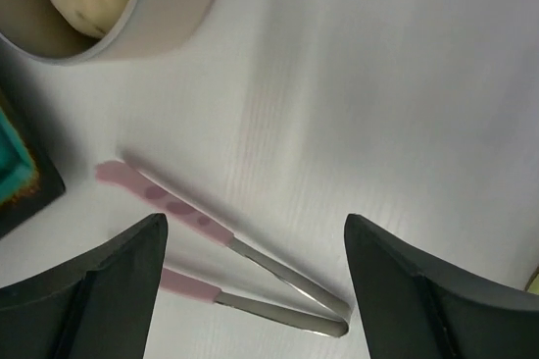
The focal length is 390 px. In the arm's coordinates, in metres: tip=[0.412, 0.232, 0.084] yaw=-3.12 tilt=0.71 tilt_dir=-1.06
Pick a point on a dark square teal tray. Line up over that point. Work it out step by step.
Dark square teal tray: pixel (18, 179)
Where the gripper would land: (304, 176)
Offset right in the image: about -0.215 m
Offset up in the image: about -0.018 m
Image right, in the arm's axes = (cos(yaw), sin(yaw)) = (cos(-3.12), sin(-3.12)) = (-1.000, -0.022)
Image up, in the arm's axes = (-sin(yaw), cos(yaw)) = (0.022, -1.000)
Move = offset right * image right + offset up * image up = -0.215 * (-1.000, -0.022) + (-0.018) * (0.022, -1.000) = (0.215, 0.023) m
Goal = tip + move = (0.412, 0.232) + (0.215, 0.023) = (0.627, 0.255) m
Distance to move = sqrt(0.215^2 + 0.023^2) = 0.216 m
Lined up before the move (within 0.02 m)? 0.216 >= 0.02, so no
